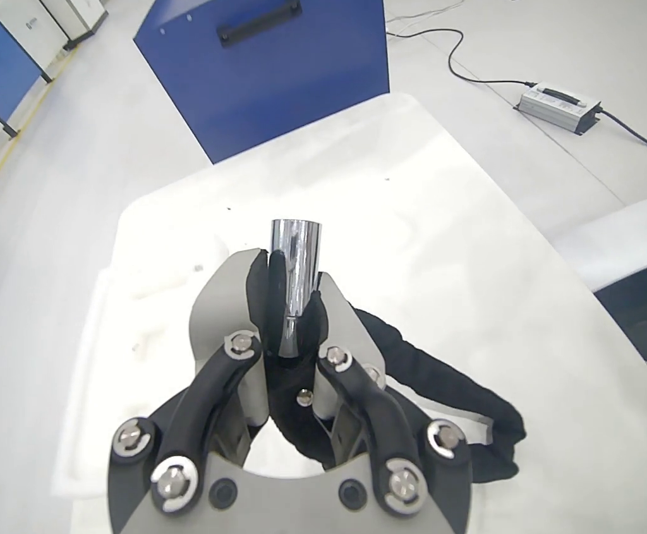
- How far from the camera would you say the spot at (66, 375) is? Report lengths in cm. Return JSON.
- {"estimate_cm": 111.4}
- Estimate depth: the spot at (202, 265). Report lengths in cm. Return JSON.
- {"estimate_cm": 39.9}
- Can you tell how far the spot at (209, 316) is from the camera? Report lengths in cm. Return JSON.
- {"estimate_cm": 8.9}
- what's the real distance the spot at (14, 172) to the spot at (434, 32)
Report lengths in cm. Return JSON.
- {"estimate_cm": 358.5}
